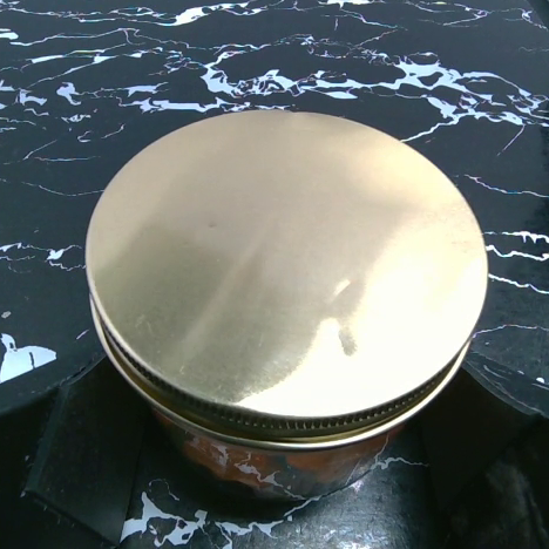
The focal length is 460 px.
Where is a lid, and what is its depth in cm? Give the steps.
Location: (287, 266)
Opposite edges: (87, 270), (486, 270)
Size in the image = 486 − 87 = 399 px
Actual size ≈ 7.7 cm
Distance from the camera = focal length × actual size / size in the image = 460 × 7.7 / 399 = 8.9 cm
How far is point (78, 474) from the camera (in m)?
0.09
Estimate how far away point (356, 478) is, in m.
0.12
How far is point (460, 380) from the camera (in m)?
0.10
